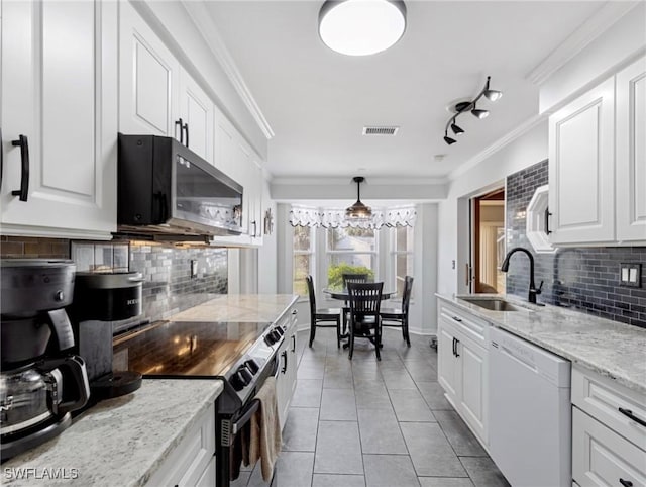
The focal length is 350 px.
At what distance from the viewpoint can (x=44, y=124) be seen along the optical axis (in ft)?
2.69

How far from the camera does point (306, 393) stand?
328cm

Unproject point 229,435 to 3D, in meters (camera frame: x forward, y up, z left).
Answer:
(1.19, -0.66, 0.32)

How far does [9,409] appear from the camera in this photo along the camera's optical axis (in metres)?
0.75

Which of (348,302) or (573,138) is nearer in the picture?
(573,138)

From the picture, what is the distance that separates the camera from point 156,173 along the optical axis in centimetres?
112

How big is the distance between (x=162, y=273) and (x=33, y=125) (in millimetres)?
1480

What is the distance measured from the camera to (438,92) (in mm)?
2479

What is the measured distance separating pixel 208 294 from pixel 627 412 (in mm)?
2739

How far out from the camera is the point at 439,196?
5.33 m

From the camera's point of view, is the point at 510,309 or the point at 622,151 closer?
the point at 622,151

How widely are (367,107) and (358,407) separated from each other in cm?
253

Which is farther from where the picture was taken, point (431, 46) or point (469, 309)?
point (469, 309)

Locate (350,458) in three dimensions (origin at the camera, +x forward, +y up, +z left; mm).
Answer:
(2273, -1412, -183)

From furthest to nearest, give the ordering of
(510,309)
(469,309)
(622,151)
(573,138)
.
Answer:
(510,309) → (469,309) → (573,138) → (622,151)

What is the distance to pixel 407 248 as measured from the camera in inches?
242

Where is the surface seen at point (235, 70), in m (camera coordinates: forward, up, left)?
(2.16, 1.08, 0.55)

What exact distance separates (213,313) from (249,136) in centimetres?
142

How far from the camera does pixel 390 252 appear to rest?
6.30m

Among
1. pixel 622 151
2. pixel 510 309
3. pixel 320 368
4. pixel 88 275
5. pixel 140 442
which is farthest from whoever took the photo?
pixel 320 368

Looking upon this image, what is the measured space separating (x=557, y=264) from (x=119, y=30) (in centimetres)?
301

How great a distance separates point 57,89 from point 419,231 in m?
5.48

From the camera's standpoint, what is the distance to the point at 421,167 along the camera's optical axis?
4707mm
